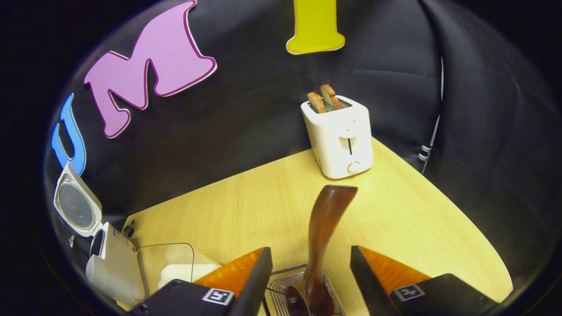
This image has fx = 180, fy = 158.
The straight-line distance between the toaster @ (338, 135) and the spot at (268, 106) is 21.1 cm.
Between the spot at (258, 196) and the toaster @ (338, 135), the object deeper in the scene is the spot at (258, 196).
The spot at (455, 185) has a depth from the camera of 34.8 cm.
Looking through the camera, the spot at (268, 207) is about 38.9 cm away.
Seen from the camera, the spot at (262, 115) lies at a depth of 45.6 cm.
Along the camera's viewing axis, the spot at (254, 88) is 39.6 cm out.
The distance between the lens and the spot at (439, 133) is 38.3 cm.
